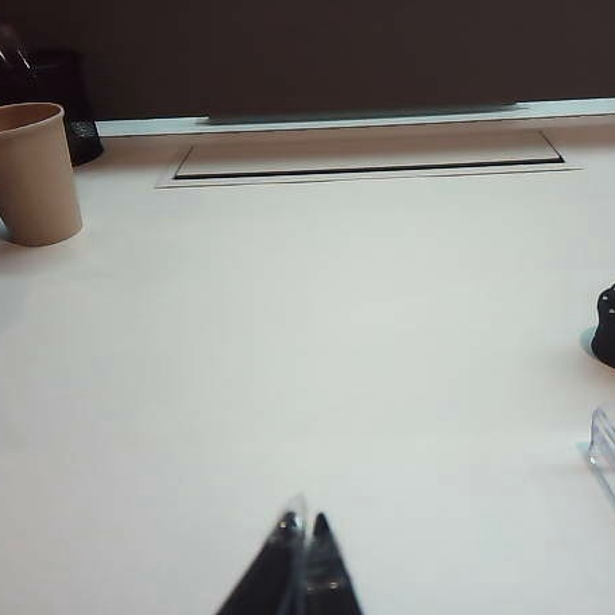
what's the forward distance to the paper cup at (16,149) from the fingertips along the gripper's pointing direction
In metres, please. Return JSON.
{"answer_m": 0.359}
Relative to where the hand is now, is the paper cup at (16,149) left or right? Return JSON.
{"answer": "left"}
